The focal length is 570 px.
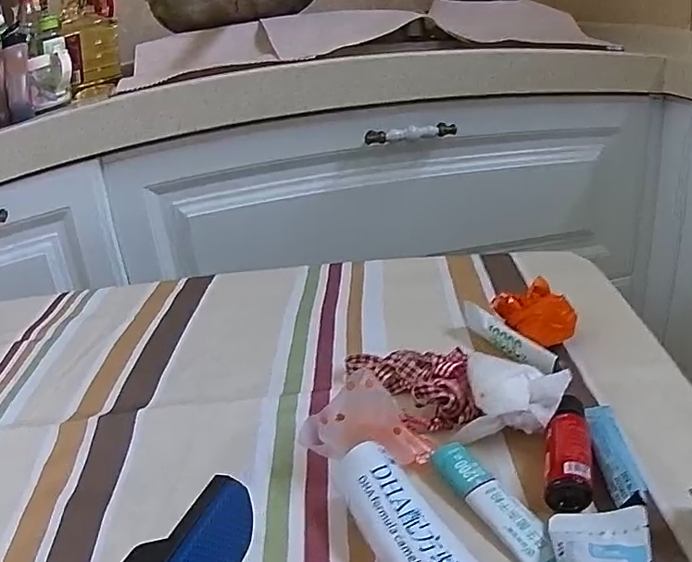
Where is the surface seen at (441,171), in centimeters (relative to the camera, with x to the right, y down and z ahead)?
(12.3, -14.6, 74.1)

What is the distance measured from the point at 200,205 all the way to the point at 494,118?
1.298ft

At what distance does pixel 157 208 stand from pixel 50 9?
28.57 inches

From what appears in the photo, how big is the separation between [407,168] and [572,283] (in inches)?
13.27

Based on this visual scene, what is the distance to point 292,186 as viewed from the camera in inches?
28.11

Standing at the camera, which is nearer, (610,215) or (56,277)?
(56,277)

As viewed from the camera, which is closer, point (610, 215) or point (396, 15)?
point (396, 15)

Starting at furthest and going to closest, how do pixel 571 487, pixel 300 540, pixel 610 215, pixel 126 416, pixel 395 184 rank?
pixel 610 215
pixel 395 184
pixel 126 416
pixel 300 540
pixel 571 487

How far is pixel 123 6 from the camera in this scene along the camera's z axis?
1054 millimetres

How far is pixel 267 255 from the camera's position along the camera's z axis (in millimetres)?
743

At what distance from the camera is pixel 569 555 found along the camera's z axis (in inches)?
7.70

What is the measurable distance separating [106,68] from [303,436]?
2.774ft

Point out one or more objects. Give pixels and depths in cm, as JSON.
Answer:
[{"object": "teal-capped slim sachet", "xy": [491, 507], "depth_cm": 23.8}, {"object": "striped tablecloth", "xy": [9, 443], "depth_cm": 33.9}, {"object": "small red bottle", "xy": [567, 454], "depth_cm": 24.2}, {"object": "white crumpled tissue", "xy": [514, 392], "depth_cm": 27.4}, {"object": "red checked rag", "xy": [417, 382], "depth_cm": 32.0}, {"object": "white tube", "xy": [509, 338], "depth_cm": 35.2}]

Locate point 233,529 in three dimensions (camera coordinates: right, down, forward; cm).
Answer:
(-2.5, 4.9, 10.7)

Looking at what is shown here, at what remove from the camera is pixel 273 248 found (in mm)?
741

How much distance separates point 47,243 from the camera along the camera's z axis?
2.174ft

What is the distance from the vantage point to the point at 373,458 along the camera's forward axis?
249mm

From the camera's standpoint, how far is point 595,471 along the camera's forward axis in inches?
10.12
